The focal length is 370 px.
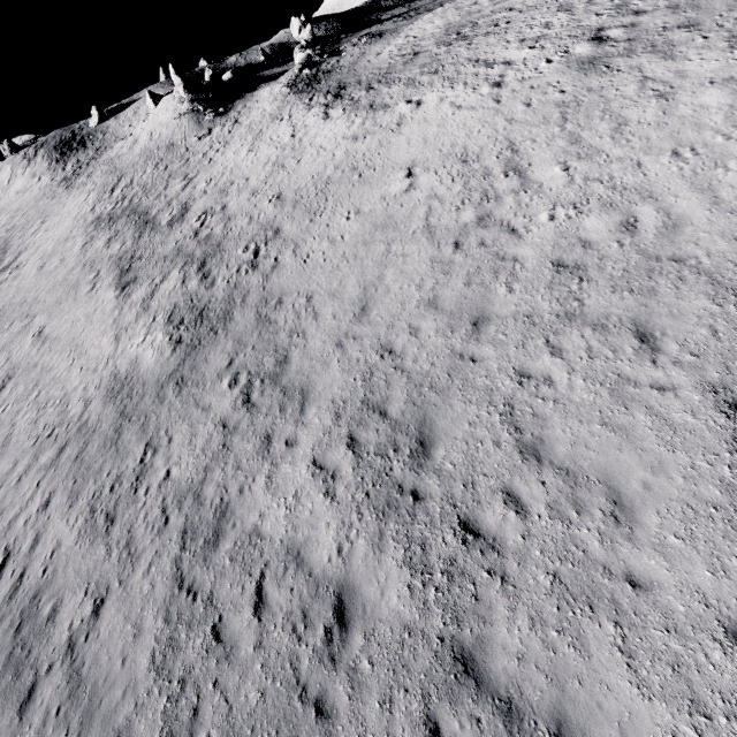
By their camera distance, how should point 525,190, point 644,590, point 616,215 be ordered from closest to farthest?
point 644,590 < point 616,215 < point 525,190

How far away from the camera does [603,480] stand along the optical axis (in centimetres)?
729

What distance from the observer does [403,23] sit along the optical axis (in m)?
57.3

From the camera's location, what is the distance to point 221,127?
36656mm

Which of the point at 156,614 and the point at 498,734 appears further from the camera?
the point at 156,614

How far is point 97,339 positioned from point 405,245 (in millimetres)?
16330

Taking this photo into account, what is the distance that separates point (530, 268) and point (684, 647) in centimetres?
951

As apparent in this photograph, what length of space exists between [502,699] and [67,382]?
67.1ft

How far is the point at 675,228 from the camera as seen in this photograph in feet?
33.8

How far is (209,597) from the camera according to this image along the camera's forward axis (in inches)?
334

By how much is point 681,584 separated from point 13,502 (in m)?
19.2

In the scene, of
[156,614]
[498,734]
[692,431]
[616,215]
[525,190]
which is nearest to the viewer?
[498,734]

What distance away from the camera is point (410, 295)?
12.8 metres

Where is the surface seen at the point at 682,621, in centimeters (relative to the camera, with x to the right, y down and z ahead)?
(483, 389, 568)

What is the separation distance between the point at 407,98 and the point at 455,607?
87.9 feet

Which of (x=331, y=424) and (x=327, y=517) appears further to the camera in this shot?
(x=331, y=424)

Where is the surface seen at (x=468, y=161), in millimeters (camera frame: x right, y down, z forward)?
(4418, -9168, 16344)

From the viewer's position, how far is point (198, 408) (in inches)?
509

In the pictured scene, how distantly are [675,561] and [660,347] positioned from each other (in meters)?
4.72

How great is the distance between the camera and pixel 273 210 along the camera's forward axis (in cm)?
2053

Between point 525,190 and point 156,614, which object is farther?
point 525,190

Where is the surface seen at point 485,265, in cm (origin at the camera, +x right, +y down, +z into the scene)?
(393, -347, 1239)

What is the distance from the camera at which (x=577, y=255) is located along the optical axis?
1115 cm
